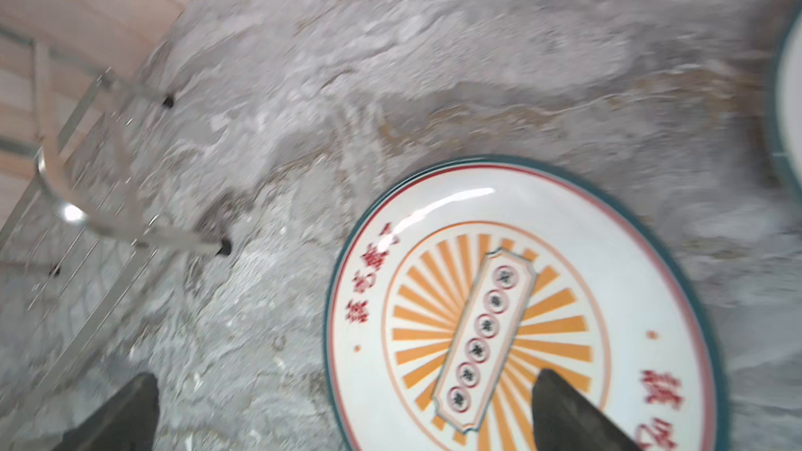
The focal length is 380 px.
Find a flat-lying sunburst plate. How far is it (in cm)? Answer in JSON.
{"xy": [498, 276], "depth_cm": 22.3}
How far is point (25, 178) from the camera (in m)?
0.69
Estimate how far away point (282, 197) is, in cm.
34.4
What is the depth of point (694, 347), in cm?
16.0
